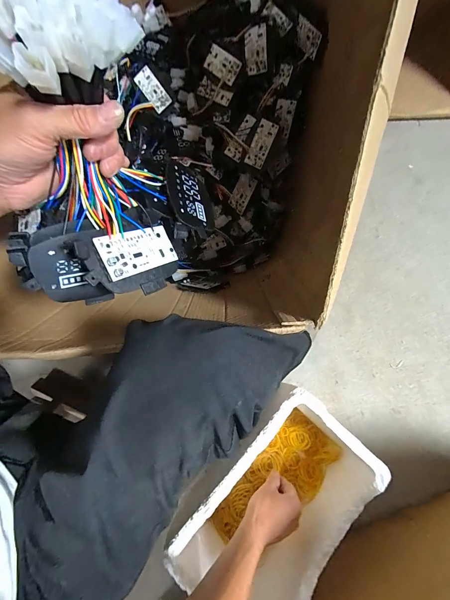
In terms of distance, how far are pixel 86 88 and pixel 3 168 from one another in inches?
3.36

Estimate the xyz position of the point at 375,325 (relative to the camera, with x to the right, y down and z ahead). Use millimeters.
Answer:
(385, 64, 713)

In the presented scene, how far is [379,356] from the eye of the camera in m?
0.69

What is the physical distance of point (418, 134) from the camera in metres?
0.81

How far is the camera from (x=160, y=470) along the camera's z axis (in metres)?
0.19

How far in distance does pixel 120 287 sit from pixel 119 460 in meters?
0.13

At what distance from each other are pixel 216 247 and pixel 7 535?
52.2 cm

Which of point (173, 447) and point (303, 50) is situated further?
point (303, 50)

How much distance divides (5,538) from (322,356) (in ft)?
2.06

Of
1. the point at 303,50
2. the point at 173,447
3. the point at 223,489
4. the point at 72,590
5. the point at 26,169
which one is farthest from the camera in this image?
the point at 303,50

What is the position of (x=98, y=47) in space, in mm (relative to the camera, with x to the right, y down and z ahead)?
(-83, -167, 184)

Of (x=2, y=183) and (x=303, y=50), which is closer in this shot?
(x=2, y=183)

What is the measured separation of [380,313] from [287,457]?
42.3cm

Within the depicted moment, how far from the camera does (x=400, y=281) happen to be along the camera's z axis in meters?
0.73

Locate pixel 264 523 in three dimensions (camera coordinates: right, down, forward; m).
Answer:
(0.061, 0.349, 0.433)

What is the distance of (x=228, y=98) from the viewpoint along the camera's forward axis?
1.744 feet

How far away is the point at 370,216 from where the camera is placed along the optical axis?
75.6 cm

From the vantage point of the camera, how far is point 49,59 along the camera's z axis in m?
0.16

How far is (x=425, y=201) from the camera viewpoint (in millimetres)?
793

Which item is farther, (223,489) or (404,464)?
(404,464)

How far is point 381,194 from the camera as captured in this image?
0.77 m

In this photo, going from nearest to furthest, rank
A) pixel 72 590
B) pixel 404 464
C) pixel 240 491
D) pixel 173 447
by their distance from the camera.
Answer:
1. pixel 173 447
2. pixel 72 590
3. pixel 240 491
4. pixel 404 464

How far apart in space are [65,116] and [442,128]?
106.9 centimetres
